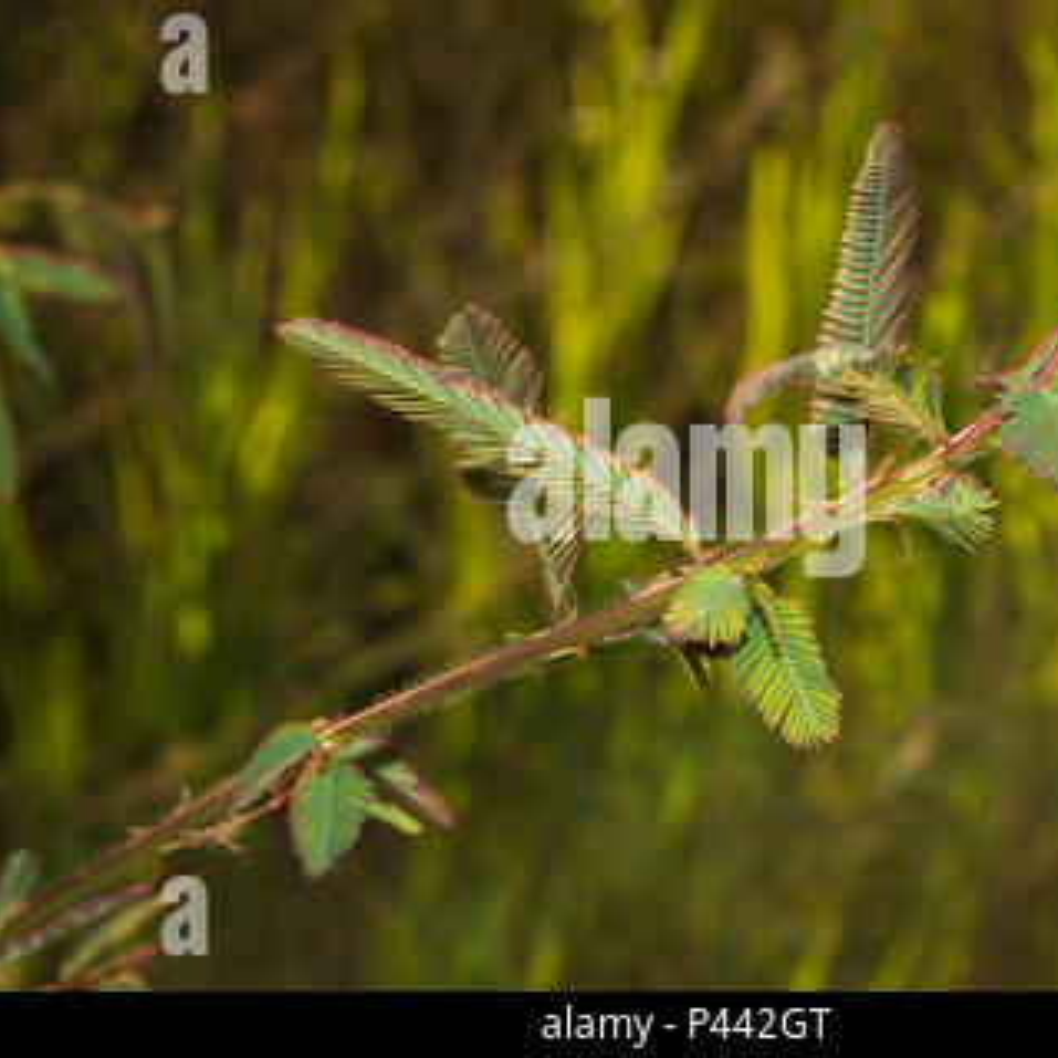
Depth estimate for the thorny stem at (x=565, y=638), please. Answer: 29.5 centimetres
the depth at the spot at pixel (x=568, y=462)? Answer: 29.0 centimetres
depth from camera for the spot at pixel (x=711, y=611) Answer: 27.8 centimetres
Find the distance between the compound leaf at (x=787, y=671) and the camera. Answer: 29.4 centimetres
